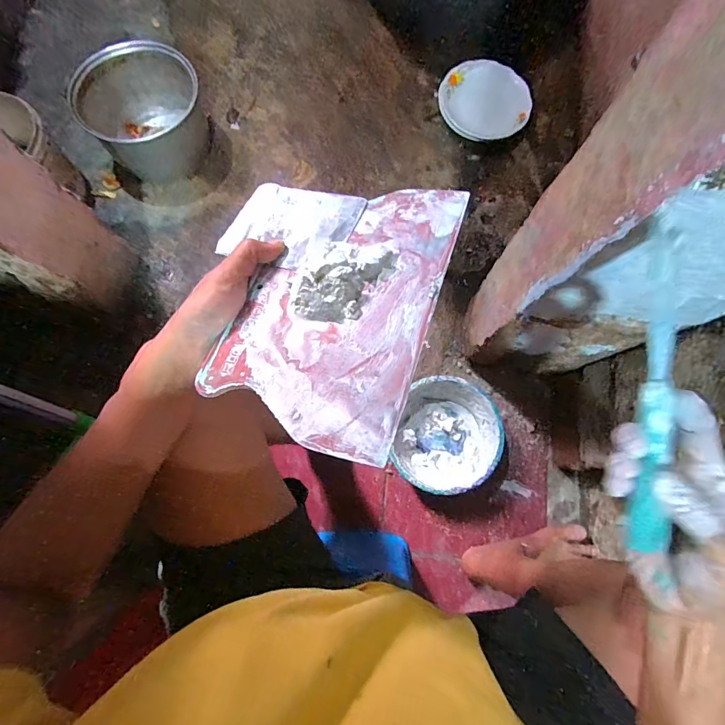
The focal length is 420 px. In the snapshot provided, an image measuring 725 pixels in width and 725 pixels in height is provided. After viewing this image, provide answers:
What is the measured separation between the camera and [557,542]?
72.3 centimetres

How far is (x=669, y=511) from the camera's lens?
23.4 cm

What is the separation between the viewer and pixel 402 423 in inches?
30.90

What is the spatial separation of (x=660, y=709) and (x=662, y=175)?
0.362 m

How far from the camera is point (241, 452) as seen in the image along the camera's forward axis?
37.8cm

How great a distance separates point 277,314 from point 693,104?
0.296 meters

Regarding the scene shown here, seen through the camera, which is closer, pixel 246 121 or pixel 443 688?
pixel 443 688

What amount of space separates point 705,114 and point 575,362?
0.485 metres

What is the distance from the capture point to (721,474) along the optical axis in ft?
0.845

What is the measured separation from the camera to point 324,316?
0.904 ft

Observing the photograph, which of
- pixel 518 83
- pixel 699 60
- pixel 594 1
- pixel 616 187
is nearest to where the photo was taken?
pixel 699 60

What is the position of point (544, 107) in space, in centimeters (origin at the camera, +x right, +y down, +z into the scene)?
(42.2, -59.0, 96.2)

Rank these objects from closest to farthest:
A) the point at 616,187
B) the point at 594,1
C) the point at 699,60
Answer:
the point at 699,60 → the point at 616,187 → the point at 594,1

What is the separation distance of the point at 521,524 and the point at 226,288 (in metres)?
0.699

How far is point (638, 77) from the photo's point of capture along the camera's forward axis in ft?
1.041

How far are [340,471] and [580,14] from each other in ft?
3.464

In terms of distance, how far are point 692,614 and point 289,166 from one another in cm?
98.4

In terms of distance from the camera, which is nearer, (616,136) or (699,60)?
(699,60)

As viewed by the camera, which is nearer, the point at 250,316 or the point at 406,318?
the point at 406,318

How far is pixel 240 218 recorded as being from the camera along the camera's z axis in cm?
34.5

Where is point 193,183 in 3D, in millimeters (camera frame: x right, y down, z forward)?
(-400, -424, 986)

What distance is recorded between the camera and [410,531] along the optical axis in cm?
75.7

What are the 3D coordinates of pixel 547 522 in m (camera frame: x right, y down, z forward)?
(0.337, 0.290, 0.756)
